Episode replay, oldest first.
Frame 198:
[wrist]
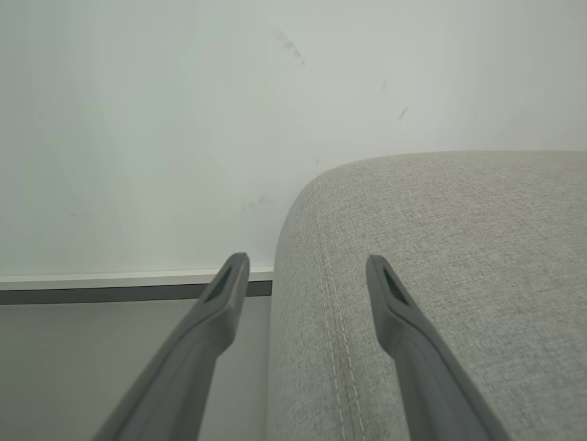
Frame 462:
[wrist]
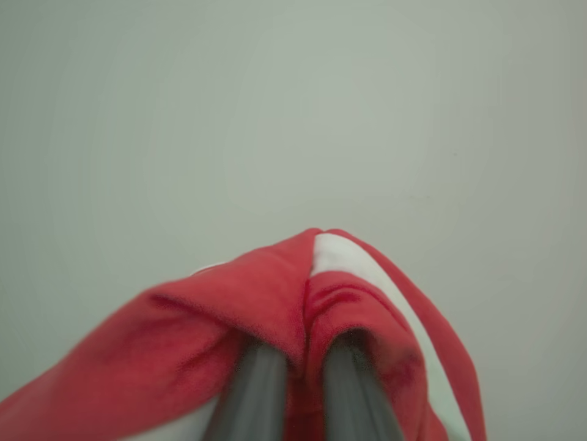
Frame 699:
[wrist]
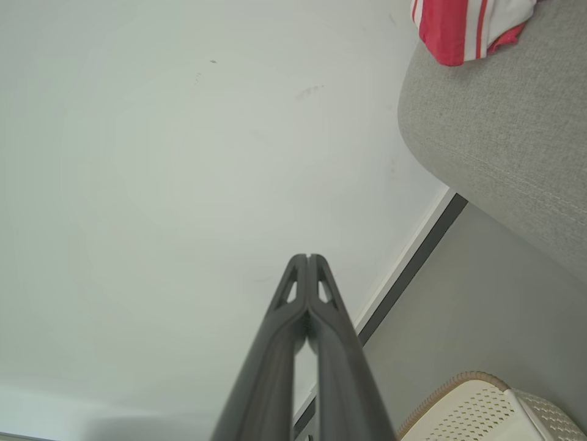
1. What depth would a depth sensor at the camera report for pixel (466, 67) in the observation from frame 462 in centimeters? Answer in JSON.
{"result_cm": 58.4}
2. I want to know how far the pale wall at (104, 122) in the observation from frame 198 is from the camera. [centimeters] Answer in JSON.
{"result_cm": 42.7}
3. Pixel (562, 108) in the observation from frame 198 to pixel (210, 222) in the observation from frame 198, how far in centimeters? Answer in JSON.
{"result_cm": 58.6}
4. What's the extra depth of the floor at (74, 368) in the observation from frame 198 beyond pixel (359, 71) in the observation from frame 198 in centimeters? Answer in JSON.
{"result_cm": 7.0}
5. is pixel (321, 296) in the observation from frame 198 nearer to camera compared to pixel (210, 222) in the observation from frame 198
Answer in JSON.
{"result": true}
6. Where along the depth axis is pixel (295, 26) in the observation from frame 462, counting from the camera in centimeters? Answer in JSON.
{"result_cm": 55.9}
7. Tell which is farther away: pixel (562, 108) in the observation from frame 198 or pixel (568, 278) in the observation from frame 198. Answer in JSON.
{"result": "pixel (562, 108) in the observation from frame 198"}
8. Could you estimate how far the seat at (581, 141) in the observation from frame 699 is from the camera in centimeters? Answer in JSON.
{"result_cm": 16.3}
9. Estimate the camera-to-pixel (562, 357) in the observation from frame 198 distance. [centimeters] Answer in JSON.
{"result_cm": 10.2}
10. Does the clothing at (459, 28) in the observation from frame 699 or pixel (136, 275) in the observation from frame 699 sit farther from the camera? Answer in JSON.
{"result": "pixel (136, 275) in the observation from frame 699"}
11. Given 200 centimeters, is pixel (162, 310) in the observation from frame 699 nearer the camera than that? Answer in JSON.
{"result": true}
